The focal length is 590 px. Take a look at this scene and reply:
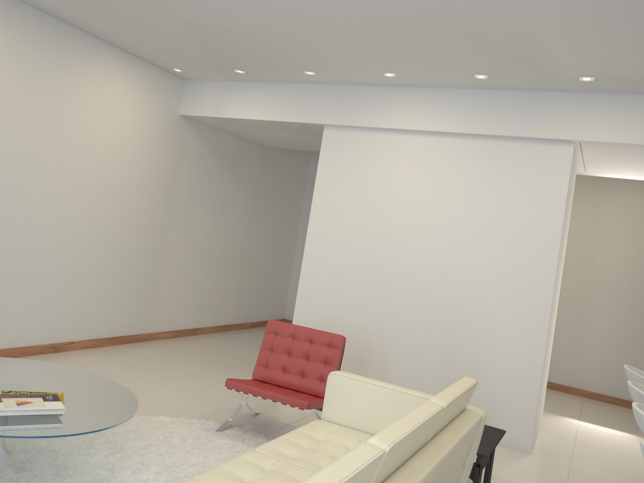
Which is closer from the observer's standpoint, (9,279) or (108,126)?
(9,279)

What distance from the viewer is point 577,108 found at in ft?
17.0

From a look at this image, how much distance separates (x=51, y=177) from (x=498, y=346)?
176 inches

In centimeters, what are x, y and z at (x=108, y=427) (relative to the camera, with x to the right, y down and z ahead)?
(-112, 98, 316)

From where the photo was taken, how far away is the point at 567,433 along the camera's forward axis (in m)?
6.18

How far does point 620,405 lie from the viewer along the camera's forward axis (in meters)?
8.04

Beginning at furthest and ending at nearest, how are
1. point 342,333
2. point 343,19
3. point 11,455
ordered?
point 342,333 > point 343,19 > point 11,455

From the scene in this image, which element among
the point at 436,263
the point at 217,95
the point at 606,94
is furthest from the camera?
the point at 217,95

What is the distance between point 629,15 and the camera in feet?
11.6

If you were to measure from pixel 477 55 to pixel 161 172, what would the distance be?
3.95 meters

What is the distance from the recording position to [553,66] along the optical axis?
4648 mm

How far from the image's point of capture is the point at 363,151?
20.1ft

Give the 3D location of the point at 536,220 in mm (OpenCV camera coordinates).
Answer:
(1927, -189, 5356)

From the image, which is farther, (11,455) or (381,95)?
(381,95)

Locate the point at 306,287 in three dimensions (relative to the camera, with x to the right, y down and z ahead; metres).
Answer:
(-0.16, 0.49, 6.30)

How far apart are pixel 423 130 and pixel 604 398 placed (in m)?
4.83

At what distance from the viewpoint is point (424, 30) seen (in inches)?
169

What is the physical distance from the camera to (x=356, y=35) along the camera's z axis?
4.63 meters

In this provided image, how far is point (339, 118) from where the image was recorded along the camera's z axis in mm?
6164

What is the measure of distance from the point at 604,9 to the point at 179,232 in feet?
17.7

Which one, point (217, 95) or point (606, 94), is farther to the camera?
point (217, 95)

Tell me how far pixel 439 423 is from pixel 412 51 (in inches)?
124

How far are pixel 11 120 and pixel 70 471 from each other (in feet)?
10.5
